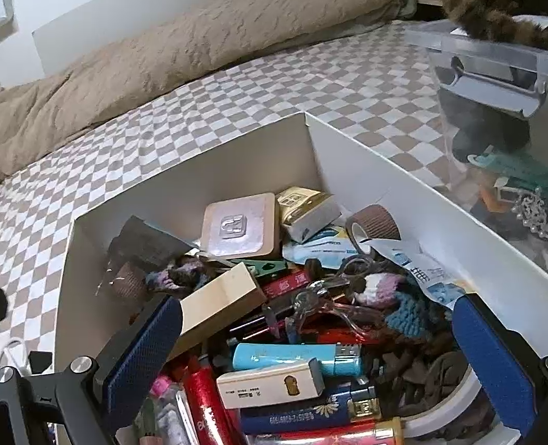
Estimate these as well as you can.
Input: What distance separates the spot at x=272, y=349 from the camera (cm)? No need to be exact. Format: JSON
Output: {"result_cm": 18}
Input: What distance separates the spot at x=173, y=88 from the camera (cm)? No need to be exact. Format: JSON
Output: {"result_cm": 87}
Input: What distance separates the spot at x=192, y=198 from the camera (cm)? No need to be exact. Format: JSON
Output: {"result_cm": 31}
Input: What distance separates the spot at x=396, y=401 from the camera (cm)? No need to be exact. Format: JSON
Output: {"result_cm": 14}
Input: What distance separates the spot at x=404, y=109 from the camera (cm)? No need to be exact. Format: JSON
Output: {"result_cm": 48}
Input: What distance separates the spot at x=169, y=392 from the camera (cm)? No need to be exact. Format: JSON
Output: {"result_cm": 20}
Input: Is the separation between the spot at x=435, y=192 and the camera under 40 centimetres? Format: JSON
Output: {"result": true}
